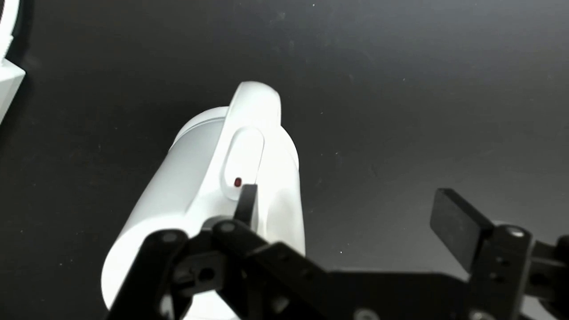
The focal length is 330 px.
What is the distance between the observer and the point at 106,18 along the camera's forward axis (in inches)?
11.34

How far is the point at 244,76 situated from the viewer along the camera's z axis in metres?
0.32

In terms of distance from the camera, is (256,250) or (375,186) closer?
(256,250)

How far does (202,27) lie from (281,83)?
0.289 feet

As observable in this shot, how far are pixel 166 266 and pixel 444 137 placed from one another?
0.34 metres

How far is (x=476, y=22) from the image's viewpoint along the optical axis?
305mm

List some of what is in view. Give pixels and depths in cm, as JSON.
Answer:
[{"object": "oval panel", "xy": [244, 151], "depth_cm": 17.8}]

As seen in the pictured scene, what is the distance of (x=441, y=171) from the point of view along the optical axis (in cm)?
37.6

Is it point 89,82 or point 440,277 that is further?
point 89,82

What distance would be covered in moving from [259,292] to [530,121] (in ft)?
1.25

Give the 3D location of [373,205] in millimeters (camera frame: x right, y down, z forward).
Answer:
(105, 53, 392)

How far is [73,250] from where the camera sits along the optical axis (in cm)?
40.3

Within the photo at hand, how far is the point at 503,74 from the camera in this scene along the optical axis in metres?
0.33

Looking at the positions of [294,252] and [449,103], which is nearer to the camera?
[294,252]

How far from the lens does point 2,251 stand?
399 millimetres

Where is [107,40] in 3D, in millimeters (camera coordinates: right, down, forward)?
(-162, -110, 296)

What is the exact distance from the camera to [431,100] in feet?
1.10

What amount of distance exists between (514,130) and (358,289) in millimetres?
363
